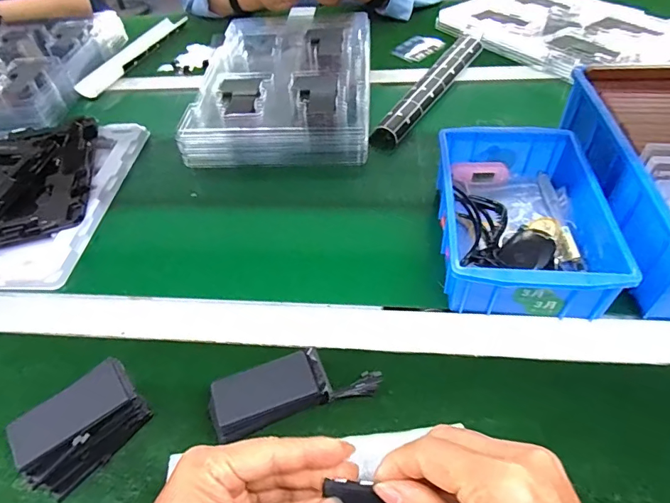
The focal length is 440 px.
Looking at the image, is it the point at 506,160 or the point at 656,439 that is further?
the point at 506,160

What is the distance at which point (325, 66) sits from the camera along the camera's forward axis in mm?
636

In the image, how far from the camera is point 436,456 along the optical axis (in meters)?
0.207

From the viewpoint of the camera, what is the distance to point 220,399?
31.5 centimetres

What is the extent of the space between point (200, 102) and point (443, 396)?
18.48 inches

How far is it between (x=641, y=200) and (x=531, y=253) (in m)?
0.096

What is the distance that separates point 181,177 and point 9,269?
21.9 cm

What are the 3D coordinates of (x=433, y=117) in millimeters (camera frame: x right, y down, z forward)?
(132, -181, 603)

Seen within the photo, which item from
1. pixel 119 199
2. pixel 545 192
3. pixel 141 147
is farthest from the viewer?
pixel 141 147

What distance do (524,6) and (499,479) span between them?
82.7 cm

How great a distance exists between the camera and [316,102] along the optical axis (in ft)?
1.843

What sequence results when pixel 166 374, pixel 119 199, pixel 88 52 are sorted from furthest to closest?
pixel 88 52
pixel 119 199
pixel 166 374

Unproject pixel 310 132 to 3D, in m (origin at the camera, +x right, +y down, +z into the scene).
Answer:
(-0.032, -0.153, 0.565)

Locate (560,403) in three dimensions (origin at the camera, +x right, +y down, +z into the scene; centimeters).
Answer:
(16.5, 11.1, 33.5)

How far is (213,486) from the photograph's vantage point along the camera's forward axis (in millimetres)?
216

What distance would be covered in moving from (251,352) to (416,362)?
13.7 cm

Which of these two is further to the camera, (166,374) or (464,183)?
(464,183)

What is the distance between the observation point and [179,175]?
56.9 cm

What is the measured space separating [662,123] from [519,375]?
0.284m

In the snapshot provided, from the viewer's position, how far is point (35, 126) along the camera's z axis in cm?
60.5

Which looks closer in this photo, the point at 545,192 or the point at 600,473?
the point at 600,473

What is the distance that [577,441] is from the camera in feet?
1.041

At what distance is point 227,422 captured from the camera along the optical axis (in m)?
0.306
